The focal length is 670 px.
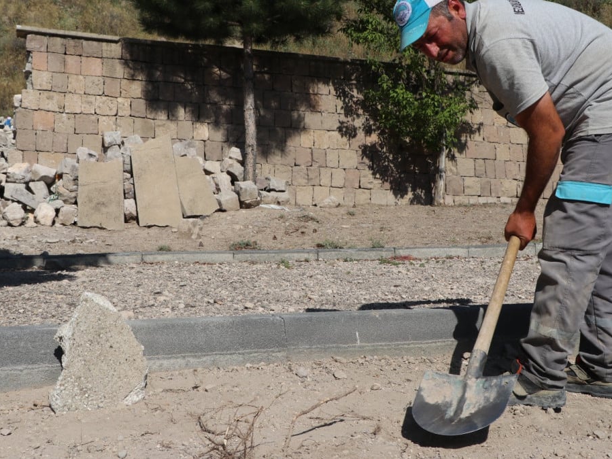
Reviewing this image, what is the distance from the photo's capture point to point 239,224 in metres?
10.9

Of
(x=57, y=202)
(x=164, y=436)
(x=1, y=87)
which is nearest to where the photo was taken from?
(x=164, y=436)

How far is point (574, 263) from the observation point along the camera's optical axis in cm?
297

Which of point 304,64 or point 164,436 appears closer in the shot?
point 164,436

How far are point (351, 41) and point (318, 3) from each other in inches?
90.0

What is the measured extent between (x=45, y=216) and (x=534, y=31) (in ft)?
31.6

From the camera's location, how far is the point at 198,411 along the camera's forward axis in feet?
9.64

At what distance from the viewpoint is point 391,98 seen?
1408 cm

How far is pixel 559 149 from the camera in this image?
9.30 feet

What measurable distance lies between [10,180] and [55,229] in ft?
5.81

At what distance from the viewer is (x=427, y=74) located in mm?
14622

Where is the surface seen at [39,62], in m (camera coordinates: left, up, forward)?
(5.01, 3.13, 12.61)

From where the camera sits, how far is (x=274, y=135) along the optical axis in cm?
1401

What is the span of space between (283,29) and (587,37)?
10.4m

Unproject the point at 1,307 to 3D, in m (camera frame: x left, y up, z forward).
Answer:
(2.16, -0.55, 4.75)

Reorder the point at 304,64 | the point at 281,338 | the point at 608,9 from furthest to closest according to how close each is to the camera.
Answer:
the point at 608,9, the point at 304,64, the point at 281,338

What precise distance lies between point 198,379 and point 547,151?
6.38 ft

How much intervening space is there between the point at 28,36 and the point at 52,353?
1092 centimetres

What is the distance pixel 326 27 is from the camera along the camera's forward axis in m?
13.3

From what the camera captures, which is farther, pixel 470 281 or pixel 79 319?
pixel 470 281

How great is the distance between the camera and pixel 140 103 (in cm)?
1321

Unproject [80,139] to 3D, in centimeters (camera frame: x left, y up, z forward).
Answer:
(431, 172, 1281)
